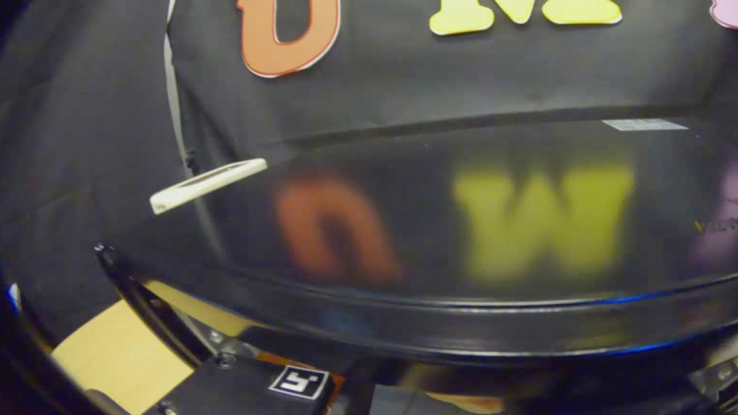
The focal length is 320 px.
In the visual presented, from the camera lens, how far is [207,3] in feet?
2.097

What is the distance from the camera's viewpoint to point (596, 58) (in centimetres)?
35.0

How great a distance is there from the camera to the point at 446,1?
1.397ft

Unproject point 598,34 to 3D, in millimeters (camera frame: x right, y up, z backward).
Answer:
(373, 331, -331)

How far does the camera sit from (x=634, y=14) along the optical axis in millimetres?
276

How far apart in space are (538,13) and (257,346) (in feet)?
1.976

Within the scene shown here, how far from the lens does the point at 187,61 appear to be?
0.718 meters

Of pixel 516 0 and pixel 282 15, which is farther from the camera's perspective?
pixel 282 15

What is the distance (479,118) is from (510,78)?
97 mm

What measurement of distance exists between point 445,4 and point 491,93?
215 mm

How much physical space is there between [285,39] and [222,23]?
0.285 metres

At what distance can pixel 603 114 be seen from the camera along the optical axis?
0.379m

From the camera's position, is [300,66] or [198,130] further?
[198,130]

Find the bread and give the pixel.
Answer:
(481,403)

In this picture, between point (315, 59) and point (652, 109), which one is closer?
point (652, 109)

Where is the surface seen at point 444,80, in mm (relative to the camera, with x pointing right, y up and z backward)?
(123, 247, -473)

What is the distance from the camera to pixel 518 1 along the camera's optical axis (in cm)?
37.5

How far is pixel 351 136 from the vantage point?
0.581m
